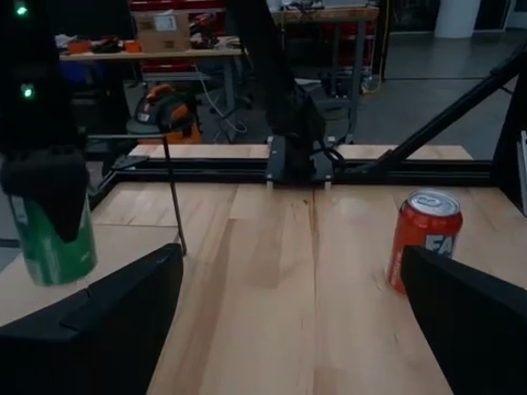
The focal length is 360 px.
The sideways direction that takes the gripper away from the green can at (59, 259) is right.
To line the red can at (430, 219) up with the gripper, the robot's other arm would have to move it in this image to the left.
